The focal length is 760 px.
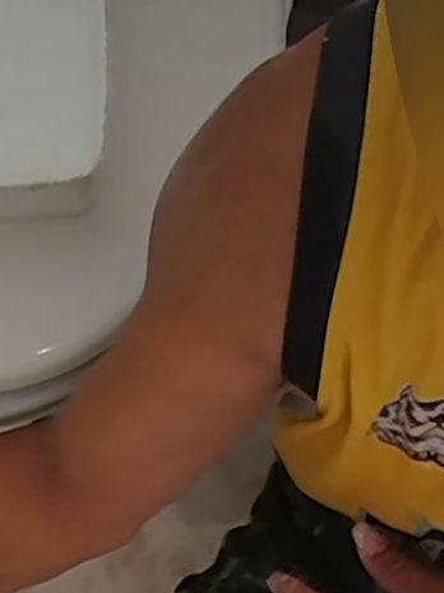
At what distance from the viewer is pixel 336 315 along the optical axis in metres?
0.264

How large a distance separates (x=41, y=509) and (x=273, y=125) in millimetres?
271

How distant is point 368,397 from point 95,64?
0.332 m

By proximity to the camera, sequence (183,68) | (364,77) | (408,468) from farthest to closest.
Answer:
1. (183,68)
2. (408,468)
3. (364,77)

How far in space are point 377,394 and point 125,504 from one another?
0.190m

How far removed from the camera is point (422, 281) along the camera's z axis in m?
0.247

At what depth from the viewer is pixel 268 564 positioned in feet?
1.913

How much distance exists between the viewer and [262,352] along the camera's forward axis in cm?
30.6

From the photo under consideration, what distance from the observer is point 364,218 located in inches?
9.51

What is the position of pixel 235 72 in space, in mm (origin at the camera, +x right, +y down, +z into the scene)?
(11, -202, 696)

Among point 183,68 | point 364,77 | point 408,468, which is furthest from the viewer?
point 183,68

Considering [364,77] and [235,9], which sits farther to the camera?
[235,9]

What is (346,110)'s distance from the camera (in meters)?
0.240

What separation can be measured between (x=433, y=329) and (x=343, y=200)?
0.172 ft

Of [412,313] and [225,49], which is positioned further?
[225,49]

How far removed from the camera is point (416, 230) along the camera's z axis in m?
0.239

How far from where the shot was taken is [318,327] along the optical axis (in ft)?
0.886

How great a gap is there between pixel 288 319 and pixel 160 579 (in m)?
0.644

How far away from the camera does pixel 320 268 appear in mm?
255

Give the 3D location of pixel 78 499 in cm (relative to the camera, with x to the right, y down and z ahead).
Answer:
(-8.0, 11.3, 41.5)

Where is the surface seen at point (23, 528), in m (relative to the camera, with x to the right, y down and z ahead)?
(-0.114, 0.134, 0.425)

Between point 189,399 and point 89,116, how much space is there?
0.863 feet
